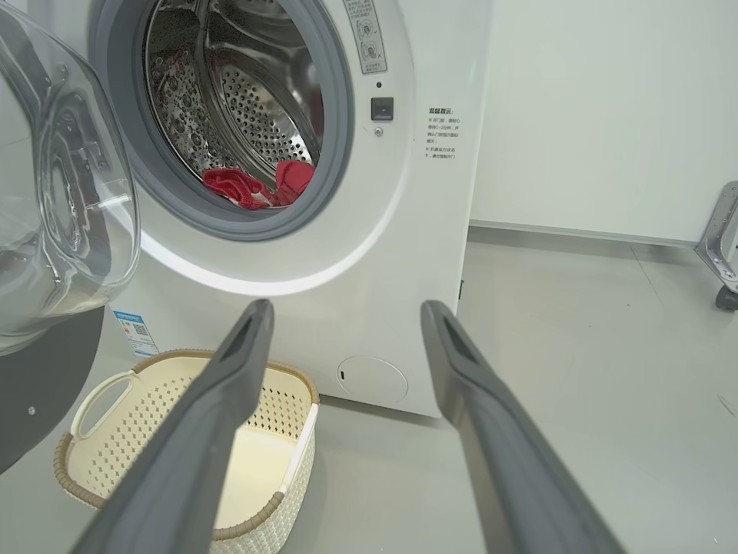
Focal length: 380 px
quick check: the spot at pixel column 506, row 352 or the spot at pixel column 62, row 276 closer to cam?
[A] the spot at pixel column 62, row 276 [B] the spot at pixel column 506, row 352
[A] the spot at pixel column 62, row 276
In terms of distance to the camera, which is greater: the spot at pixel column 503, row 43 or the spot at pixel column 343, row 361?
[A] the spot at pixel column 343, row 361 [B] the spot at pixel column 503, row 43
[B] the spot at pixel column 503, row 43
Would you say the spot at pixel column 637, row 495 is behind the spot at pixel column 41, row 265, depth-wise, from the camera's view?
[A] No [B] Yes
[B] Yes
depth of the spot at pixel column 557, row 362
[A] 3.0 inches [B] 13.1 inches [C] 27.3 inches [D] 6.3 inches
[C] 27.3 inches
